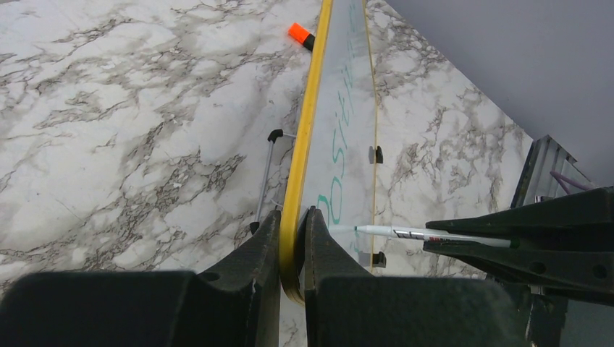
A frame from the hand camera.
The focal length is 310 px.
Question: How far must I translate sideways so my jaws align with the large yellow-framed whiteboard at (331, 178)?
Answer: right by 2.0 centimeters

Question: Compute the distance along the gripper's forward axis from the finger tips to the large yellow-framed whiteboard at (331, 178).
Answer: 3.9 centimeters

